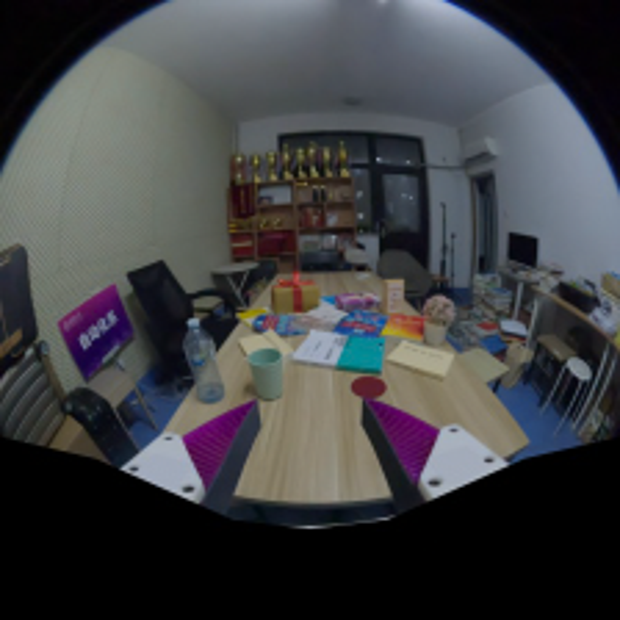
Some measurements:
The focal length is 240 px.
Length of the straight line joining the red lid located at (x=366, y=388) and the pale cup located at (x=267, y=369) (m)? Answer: 0.26
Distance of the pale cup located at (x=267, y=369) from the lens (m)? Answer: 0.53
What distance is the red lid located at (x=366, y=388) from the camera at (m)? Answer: 0.59
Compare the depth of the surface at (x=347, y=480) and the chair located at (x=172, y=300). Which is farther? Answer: chair located at (x=172, y=300)
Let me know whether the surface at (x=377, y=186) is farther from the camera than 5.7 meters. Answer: no
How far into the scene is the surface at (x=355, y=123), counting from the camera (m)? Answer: 2.94
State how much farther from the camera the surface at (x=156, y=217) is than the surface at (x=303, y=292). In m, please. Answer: 0.63
